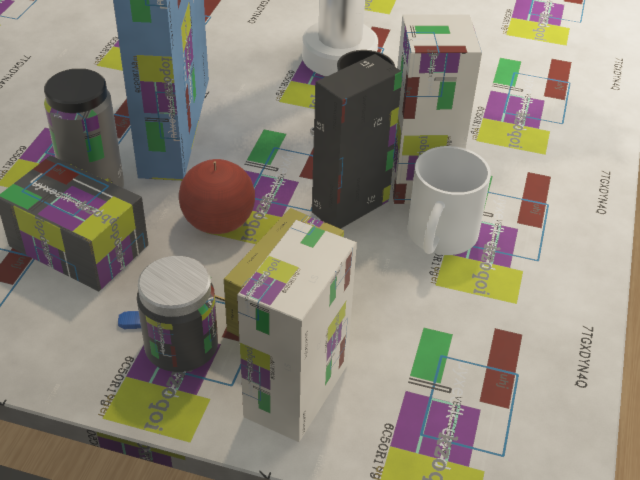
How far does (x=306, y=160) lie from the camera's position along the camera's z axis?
1131 millimetres

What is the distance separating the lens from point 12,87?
4.008ft

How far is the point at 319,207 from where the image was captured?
1.045 metres

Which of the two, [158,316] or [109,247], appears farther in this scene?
[109,247]

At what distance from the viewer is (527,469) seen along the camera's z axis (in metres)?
0.831

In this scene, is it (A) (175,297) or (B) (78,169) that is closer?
(A) (175,297)

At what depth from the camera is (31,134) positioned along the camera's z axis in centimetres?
115.2

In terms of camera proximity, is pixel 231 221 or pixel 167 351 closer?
pixel 167 351

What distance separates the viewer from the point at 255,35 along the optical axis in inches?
52.26

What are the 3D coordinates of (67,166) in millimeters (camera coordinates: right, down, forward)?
(-269, -78, 1000)

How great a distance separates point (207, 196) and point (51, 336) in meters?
0.211

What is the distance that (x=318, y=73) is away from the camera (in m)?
1.258

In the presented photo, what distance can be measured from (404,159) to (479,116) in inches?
8.55

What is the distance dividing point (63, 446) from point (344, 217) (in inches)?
43.07

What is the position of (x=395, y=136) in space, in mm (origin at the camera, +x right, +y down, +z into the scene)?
(82, -112, 1015)

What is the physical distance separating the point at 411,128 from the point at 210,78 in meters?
0.359

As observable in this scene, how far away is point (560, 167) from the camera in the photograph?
113.5 cm
